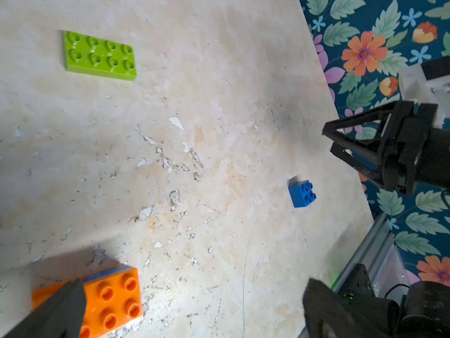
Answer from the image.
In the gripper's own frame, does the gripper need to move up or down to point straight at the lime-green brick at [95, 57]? It's up.
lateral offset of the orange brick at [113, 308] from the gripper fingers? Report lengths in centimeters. About 5.6 cm to the left.
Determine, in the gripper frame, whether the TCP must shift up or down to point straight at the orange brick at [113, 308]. The gripper should go down.
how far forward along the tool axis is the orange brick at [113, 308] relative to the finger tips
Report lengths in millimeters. That'd be 34 mm.
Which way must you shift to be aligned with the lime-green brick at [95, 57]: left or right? Left, I think.
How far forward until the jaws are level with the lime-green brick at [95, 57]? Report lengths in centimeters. Around 16.8 cm forward.
